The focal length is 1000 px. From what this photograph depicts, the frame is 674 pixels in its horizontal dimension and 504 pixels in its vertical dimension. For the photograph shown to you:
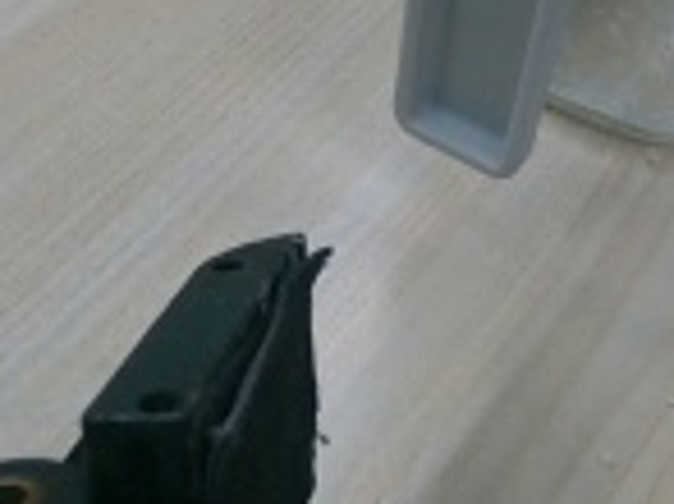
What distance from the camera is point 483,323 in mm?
164

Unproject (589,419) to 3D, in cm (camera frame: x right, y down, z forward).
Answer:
(4.0, 2.7, 15.4)

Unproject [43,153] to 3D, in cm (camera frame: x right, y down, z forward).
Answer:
(-5.0, -1.7, 18.4)

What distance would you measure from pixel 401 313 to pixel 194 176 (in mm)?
45

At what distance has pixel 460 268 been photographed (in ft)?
0.559

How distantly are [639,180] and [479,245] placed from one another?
0.115ft

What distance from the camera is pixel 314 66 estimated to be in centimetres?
19.7

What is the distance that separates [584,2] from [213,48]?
74 millimetres

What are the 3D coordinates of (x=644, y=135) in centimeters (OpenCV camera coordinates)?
(5.8, -2.2, 18.1)

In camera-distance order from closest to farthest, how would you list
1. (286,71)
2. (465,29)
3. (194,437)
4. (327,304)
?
(194,437), (465,29), (327,304), (286,71)

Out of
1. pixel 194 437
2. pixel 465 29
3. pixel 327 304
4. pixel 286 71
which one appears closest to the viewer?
pixel 194 437

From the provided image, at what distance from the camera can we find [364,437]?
0.153m

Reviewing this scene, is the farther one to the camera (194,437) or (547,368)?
(547,368)

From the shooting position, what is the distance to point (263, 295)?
0.292 ft

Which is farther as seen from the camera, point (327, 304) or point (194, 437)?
point (327, 304)

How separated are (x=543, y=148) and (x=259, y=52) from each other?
5.9 cm

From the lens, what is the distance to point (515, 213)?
177mm

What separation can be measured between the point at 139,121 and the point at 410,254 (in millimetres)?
56

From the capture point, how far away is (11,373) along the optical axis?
0.160 m

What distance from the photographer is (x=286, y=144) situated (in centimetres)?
18.5

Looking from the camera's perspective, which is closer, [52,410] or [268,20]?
[52,410]

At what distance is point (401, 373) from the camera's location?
159 millimetres

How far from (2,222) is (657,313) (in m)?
0.111
